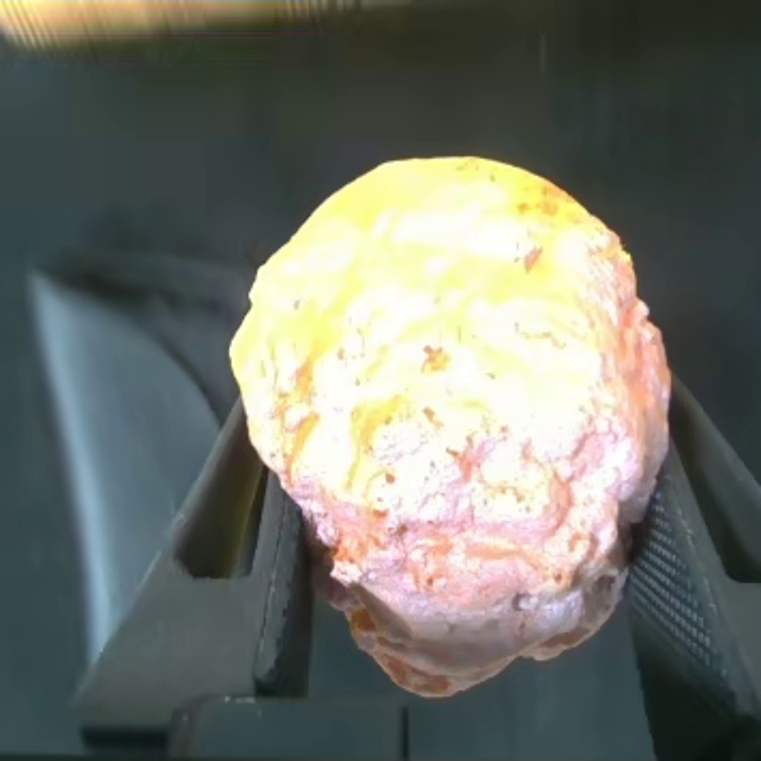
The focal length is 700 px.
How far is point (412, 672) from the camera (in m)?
0.096
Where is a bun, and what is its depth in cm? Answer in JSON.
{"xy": [451, 408], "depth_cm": 7.3}
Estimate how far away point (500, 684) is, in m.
0.269
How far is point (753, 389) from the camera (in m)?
0.220
